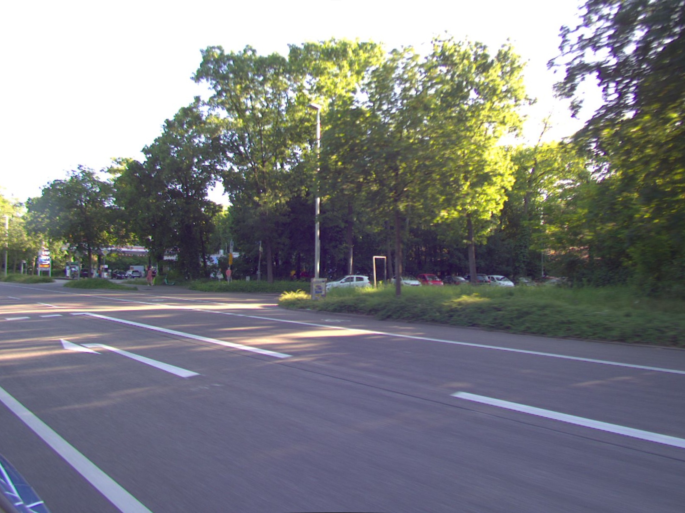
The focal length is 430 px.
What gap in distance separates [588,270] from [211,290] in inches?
1017

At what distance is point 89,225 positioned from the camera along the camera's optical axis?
113 ft

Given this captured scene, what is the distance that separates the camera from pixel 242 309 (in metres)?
17.9

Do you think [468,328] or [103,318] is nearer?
[468,328]

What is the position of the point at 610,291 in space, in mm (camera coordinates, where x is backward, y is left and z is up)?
(-17452, -10897, -1396)

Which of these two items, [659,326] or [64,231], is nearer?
[659,326]

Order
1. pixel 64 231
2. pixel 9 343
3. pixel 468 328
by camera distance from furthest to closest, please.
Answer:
pixel 64 231, pixel 468 328, pixel 9 343

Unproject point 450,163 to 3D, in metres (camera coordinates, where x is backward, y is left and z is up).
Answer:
(-12.70, -3.21, 2.68)

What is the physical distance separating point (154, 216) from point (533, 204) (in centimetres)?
3858

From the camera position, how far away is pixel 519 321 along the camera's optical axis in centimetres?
1130

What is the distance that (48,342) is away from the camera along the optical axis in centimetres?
865

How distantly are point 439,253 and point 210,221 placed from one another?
80.9ft

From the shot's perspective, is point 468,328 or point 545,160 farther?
point 545,160

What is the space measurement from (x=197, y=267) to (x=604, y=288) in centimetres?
3483

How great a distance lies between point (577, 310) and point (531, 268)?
44012 millimetres

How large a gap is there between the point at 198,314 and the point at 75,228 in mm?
23551

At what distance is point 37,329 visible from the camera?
34.8ft

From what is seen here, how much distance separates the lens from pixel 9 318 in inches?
512

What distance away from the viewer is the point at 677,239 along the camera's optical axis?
31.3 ft

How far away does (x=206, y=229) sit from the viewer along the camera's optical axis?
44.1 m

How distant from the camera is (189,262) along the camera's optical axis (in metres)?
41.2

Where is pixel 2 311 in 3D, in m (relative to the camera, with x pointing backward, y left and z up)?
(-15.34, 12.29, -1.93)

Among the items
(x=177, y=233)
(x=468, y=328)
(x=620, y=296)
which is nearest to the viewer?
(x=468, y=328)
